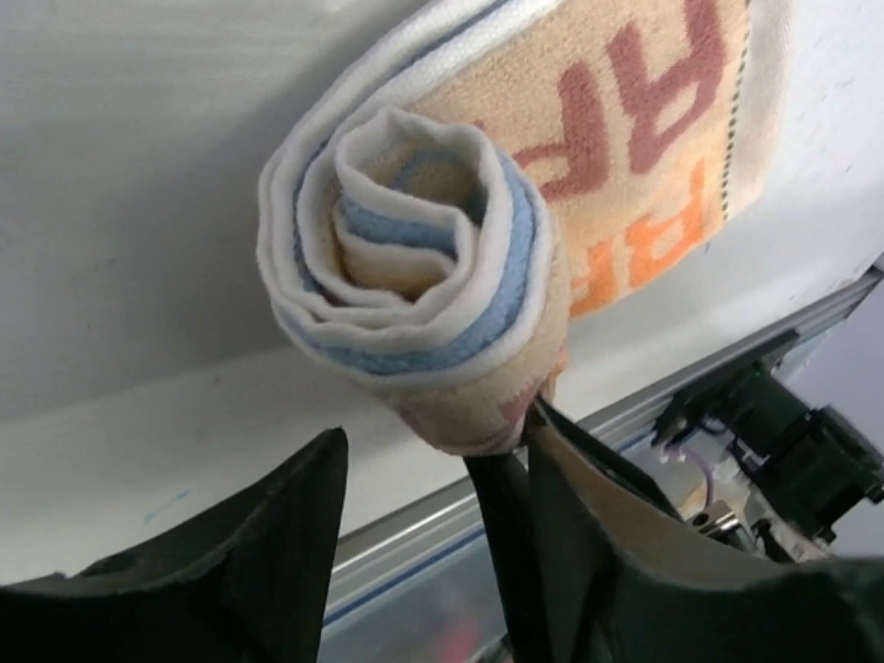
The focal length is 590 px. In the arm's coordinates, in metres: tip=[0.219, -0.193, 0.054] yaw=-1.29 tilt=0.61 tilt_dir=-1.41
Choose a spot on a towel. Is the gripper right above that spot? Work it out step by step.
Towel: pixel (530, 149)
Where the gripper would land: (353, 318)
Error right in the image ~ 0.048 m
Error up in the image ~ 0.047 m
Image right, in the arm's axes = (cos(yaw), sin(yaw)) = (cos(-1.29), sin(-1.29)) = (0.277, -0.961)
Image up, in the arm's axes = (-sin(yaw), cos(yaw)) = (0.961, 0.277)
Move = error right * image right + error up * image up = 0.048 * (0.277, -0.961) + 0.047 * (0.961, 0.277) = (0.058, -0.033) m
Goal = tip + move = (0.219, -0.193) + (0.058, -0.033) = (0.277, -0.226) m
Length of the move = sqrt(0.058**2 + (-0.033)**2) = 0.067 m
Lined up (within 0.02 m)? 0.067 >= 0.02, so no
